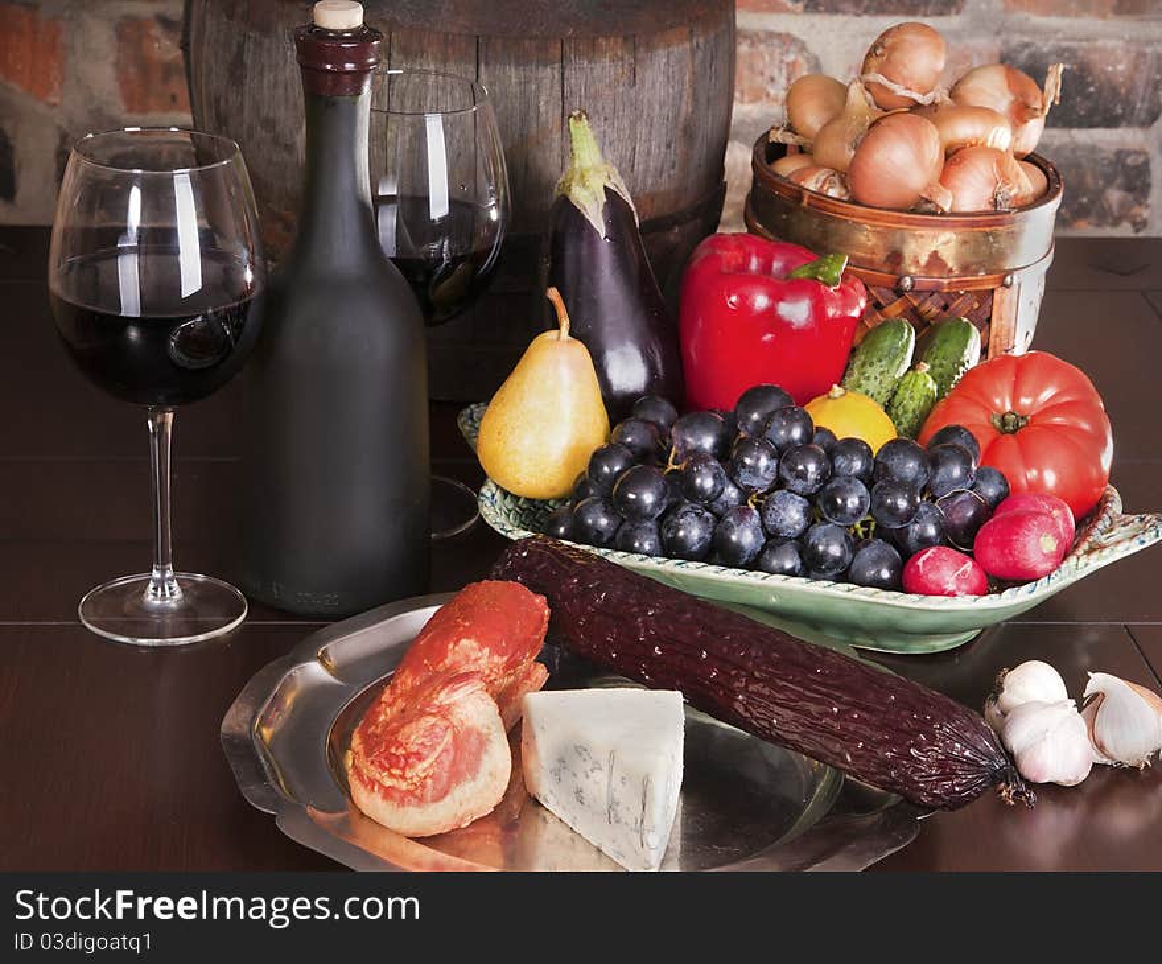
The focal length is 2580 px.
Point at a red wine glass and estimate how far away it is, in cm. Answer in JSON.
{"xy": [156, 326], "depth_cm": 110.5}
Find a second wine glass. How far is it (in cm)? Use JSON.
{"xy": [437, 209], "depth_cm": 125.9}
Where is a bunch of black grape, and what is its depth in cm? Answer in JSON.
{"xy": [775, 491], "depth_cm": 118.5}
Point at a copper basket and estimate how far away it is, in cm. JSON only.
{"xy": [922, 252], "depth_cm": 135.6}
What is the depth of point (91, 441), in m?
1.360
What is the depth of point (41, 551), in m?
1.239
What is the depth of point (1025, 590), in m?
1.151
